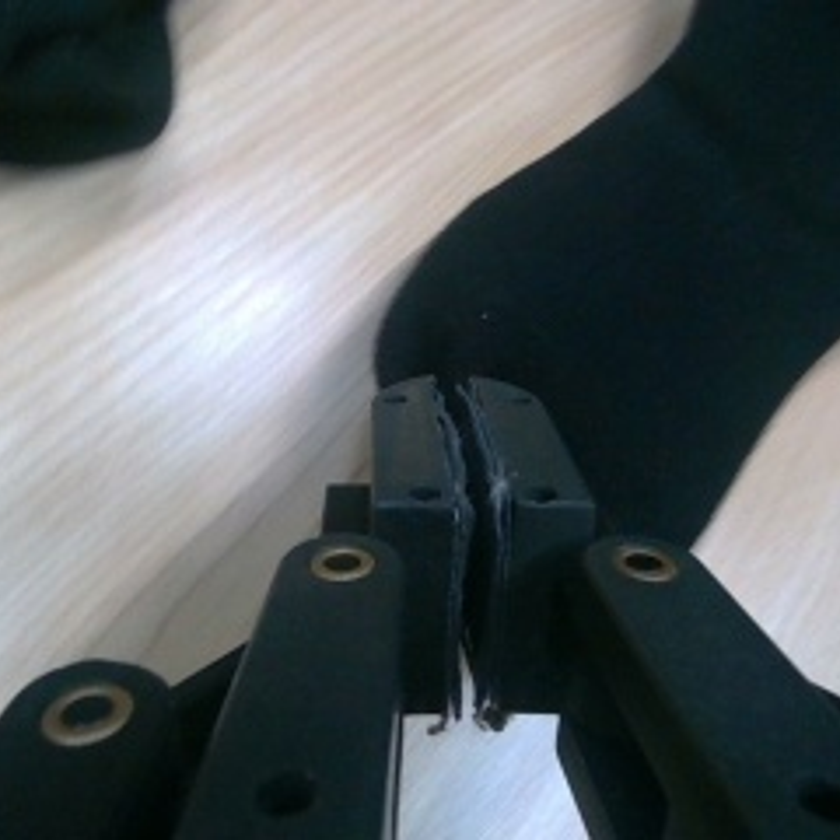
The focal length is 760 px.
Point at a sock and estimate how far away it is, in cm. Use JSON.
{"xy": [642, 285], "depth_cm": 17.6}
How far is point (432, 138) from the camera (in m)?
0.198
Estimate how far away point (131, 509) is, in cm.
13.1
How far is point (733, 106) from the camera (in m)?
0.214
